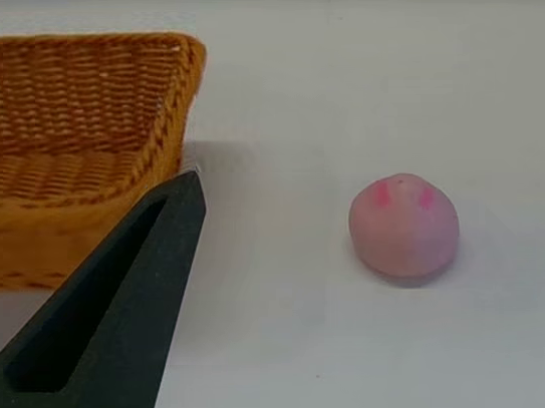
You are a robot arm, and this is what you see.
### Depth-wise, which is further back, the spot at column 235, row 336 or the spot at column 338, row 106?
spot at column 338, row 106

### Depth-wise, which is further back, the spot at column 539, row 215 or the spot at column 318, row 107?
spot at column 318, row 107

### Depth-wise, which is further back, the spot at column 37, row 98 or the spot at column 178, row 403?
spot at column 37, row 98

